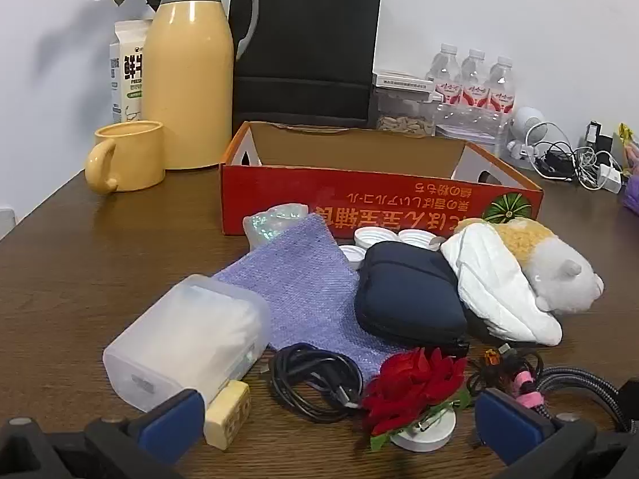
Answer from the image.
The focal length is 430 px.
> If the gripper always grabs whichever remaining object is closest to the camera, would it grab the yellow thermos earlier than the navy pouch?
No.
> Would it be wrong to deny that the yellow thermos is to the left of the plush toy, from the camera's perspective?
Yes.
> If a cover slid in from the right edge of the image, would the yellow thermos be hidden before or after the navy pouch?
After.
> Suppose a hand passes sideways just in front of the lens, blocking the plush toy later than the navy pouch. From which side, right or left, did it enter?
Left.
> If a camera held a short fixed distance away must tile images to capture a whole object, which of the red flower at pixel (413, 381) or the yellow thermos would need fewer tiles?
The red flower.
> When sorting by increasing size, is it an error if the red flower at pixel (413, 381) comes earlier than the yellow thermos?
No.
